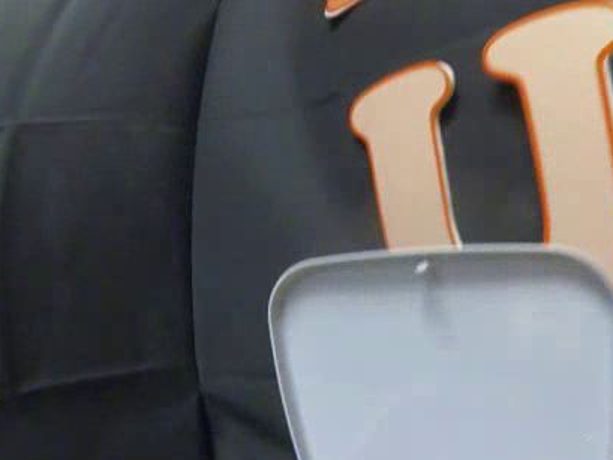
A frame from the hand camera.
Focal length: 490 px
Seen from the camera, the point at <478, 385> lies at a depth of 23.0 cm.
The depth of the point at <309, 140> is 56.9 cm.
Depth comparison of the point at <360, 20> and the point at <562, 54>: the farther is the point at <360, 20>.
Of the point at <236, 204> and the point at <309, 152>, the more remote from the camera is the point at <236, 204>.
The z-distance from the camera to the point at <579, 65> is 29.2 cm.
